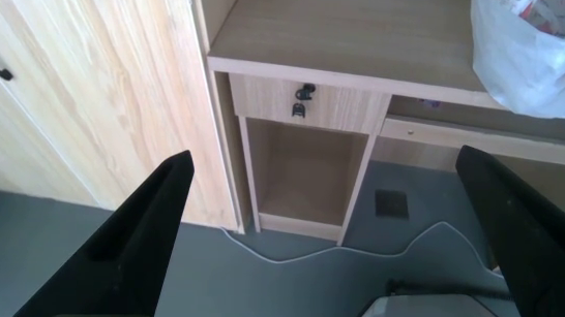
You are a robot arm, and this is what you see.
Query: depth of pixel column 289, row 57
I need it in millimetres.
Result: about 584 millimetres
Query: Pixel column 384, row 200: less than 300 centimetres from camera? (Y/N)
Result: Y
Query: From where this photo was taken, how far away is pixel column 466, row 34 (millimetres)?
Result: about 642 millimetres
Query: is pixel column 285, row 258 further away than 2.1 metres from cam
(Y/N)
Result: N
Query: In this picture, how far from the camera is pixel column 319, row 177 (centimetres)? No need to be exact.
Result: about 116 centimetres
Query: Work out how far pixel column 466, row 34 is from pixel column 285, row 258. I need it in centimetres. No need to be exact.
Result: about 81 centimetres
